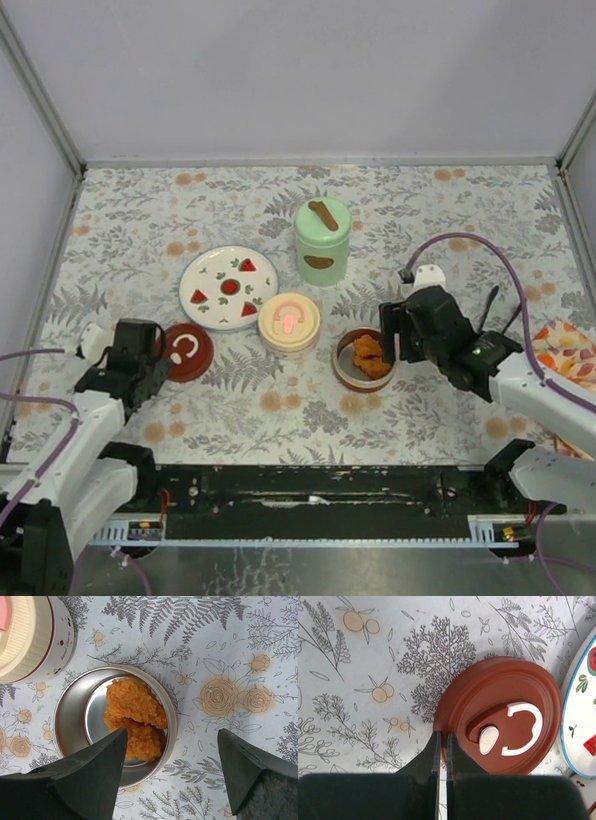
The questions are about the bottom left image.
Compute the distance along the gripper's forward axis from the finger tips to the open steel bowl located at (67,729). 3.2 centimeters
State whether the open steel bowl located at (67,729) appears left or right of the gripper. left
